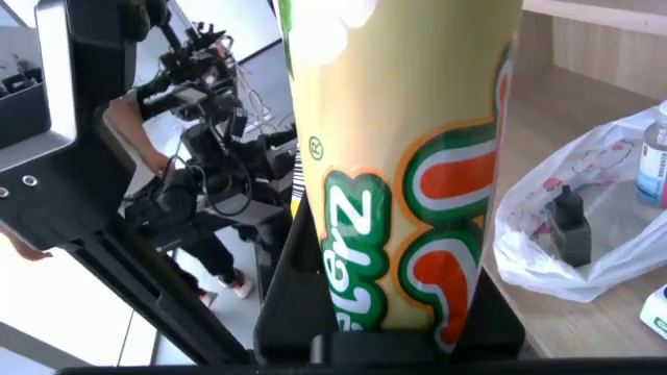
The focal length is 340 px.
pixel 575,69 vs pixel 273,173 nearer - Pixel 273,173.
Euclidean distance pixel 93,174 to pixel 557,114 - 844 mm.
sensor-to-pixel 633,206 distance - 516 mm.
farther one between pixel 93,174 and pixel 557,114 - Pixel 557,114.
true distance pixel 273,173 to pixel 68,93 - 466 mm.
